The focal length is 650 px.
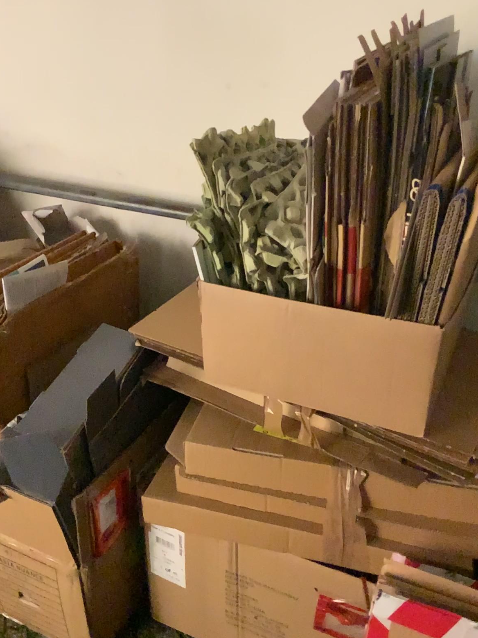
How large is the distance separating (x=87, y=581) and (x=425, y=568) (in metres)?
0.72

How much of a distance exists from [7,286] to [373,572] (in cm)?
84

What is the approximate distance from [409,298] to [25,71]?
117 centimetres

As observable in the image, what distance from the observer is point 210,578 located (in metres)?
1.37

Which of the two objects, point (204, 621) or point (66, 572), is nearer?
point (66, 572)

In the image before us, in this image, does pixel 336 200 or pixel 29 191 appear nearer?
pixel 336 200

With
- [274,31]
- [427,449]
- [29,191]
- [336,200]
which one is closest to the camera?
[336,200]

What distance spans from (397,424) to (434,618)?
0.91 ft

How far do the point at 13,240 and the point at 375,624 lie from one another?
1.33 metres

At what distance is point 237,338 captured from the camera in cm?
106

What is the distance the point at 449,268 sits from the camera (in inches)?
34.6

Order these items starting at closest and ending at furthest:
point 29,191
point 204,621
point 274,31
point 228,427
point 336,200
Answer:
point 336,200 < point 228,427 < point 274,31 < point 204,621 < point 29,191

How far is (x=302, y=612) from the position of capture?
4.24ft

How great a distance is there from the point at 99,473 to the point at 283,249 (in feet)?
1.91

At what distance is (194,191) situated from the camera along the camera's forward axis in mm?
1554

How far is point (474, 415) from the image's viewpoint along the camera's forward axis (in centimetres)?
106

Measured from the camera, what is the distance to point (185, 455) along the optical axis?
1158 mm

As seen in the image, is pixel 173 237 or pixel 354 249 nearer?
pixel 354 249

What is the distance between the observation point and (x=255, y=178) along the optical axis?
41.6 inches

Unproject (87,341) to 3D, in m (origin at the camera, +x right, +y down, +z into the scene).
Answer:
(-0.32, 0.05, 1.36)

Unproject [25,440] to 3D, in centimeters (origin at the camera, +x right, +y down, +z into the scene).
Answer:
(-37, 21, 114)

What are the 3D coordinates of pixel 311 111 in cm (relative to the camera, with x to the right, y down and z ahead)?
(11, -30, 94)

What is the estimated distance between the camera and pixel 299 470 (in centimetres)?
109
